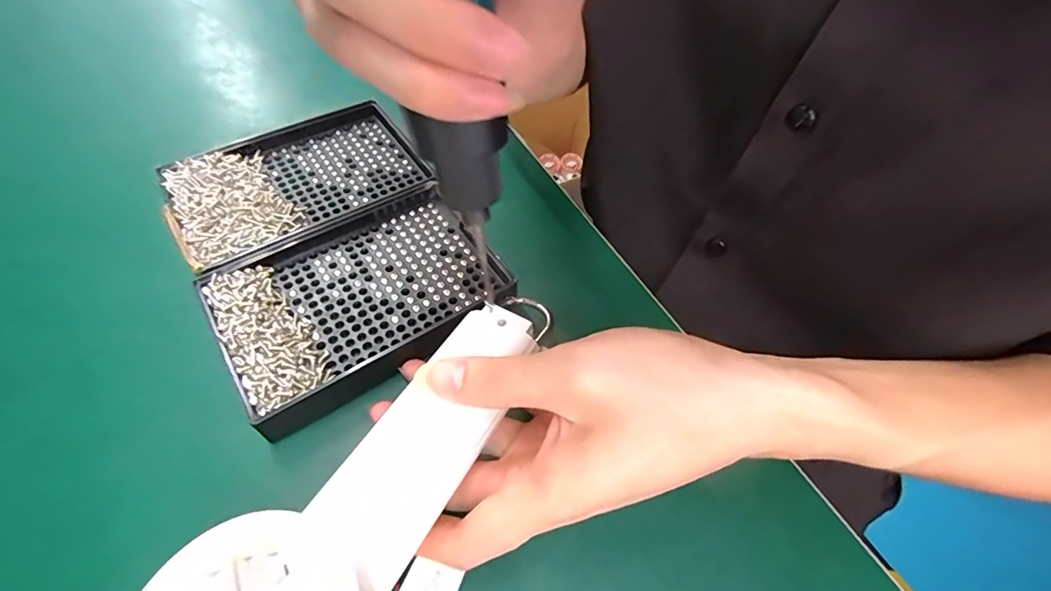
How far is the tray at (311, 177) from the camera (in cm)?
27.6
